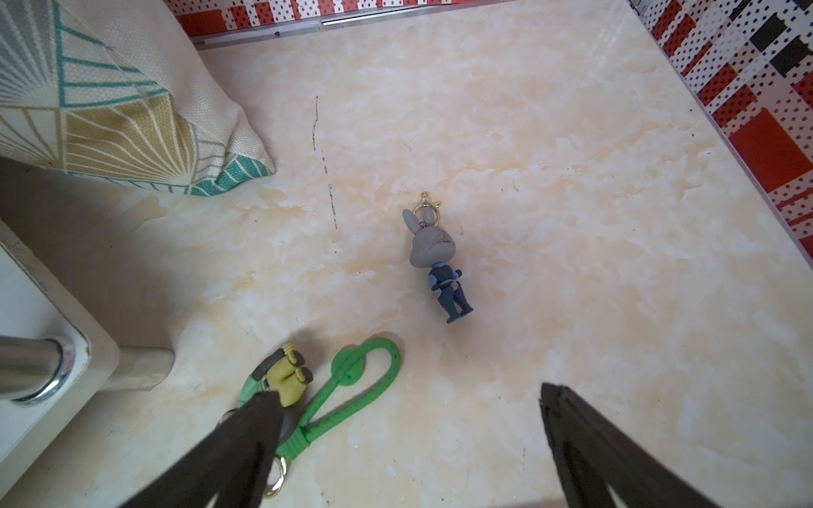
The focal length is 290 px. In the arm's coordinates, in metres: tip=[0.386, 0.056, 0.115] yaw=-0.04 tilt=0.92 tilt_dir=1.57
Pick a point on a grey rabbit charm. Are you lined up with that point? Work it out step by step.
Grey rabbit charm: pixel (432, 255)
Going straight down, the gripper lands at: (418, 406)
Offset right in the picture ≈ 0.011 m
Offset up in the picture ≈ 0.090 m
Picture right, in the arm's axes = (cos(yaw), sin(yaw)) = (cos(-0.04), sin(-0.04)) = (0.999, -0.040)
Picture up, in the arm's axes = (-sin(yaw), cos(yaw)) = (0.040, 0.999)
Move = offset right × picture right + offset up × picture up = 0.011 × (0.999, -0.040) + 0.090 × (0.040, 0.999) = (0.015, 0.089) m
Target = tip + move = (0.386, 0.056) + (0.015, 0.089) = (0.401, 0.145) m
Length of the move = √(0.015² + 0.089²) = 0.090 m
Lined up (within 0.02 m)? 0.090 ≥ 0.02, so no
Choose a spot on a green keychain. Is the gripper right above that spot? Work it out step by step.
Green keychain: pixel (365, 373)
Going straight down, the gripper lands at: (418, 406)
Offset right in the picture ≈ -0.037 m
Offset up in the picture ≈ 0.019 m
Picture right, in the arm's axes = (cos(yaw), sin(yaw)) = (cos(-0.04), sin(-0.04)) = (0.999, -0.040)
Picture up, in the arm's axes = (-sin(yaw), cos(yaw)) = (0.040, 0.999)
Move = offset right × picture right + offset up × picture up = -0.037 × (0.999, -0.040) + 0.019 × (0.040, 0.999) = (-0.036, 0.020) m
Target = tip + move = (0.386, 0.056) + (-0.036, 0.020) = (0.350, 0.076) m
Length of the move = √((-0.036)² + 0.020²) = 0.041 m
Lined up (within 0.02 m)? 0.041 ≥ 0.02, so no
